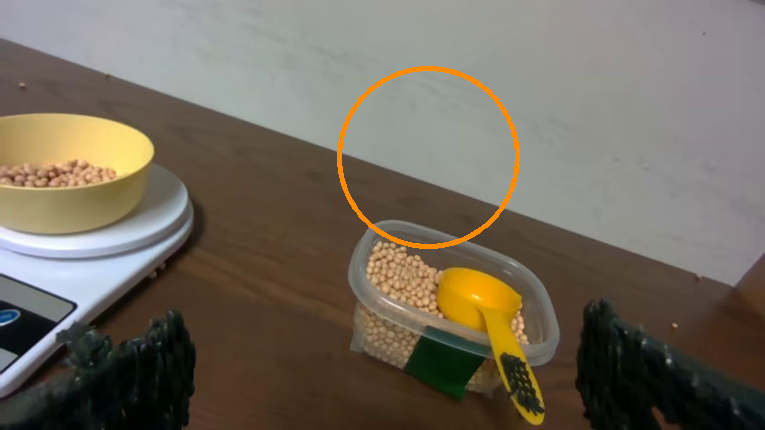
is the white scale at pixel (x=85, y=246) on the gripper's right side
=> no
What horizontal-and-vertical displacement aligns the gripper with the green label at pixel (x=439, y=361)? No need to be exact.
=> right: 0.04 m, then down: 0.14 m
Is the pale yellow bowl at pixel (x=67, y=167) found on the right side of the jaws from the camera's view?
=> no
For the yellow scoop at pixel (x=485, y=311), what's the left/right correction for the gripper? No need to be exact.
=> right: 0.07 m
